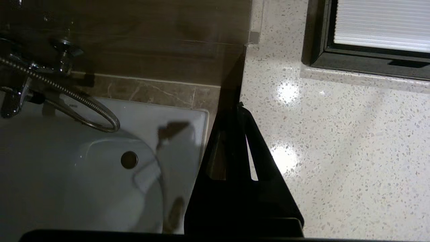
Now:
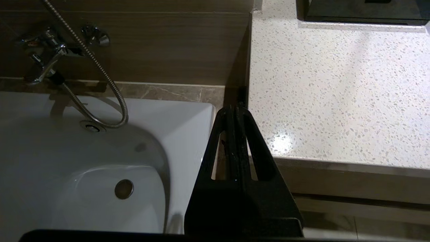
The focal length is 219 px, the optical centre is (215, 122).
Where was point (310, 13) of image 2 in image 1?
[318, 63]
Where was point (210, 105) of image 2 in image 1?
[203, 114]
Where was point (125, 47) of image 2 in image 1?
[104, 56]
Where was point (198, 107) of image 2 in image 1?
[190, 116]
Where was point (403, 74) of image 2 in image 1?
[406, 159]
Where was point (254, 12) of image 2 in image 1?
[249, 46]
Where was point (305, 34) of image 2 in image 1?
[306, 89]
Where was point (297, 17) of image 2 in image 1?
[302, 59]
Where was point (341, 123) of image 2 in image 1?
[320, 215]
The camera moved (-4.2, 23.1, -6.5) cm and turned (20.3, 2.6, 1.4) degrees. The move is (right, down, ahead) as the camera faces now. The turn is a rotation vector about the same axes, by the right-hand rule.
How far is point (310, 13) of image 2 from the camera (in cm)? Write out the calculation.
In image 1: (318, 63)
Lens distortion: small
Corrected for the turn = (318, 63) rotated by (-20.3, -2.6, -1.4) degrees = (303, 140)
Disparity in y = 140 - 13 = 127 px
Pixels from centre = 140 - 122 = 18 px
Depth = (focal length × move down - pixels from centre × move ahead) / disparity = (219 × 23.1 - 18 × (-6.5)) / 127 = (5058.9 - (-117)) / 127 = 5175.9 / 127 = 40.8 cm
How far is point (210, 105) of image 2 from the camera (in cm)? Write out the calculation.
In image 1: (203, 114)
Lens distortion: small
Corrected for the turn = (203, 114) rotated by (-20.3, -2.6, -1.4) degrees = (193, 195)
Disparity in y = 195 - 105 = 90 px
Pixels from centre = 195 - 122 = 73 px
Depth = (focal length × move down - pixels from centre × move ahead) / disparity = (219 × 23.1 - 73 × (-6.5)) / 90 = (5058.9 - (-474.5)) / 90 = 5533.4 / 90 = 61.5 cm
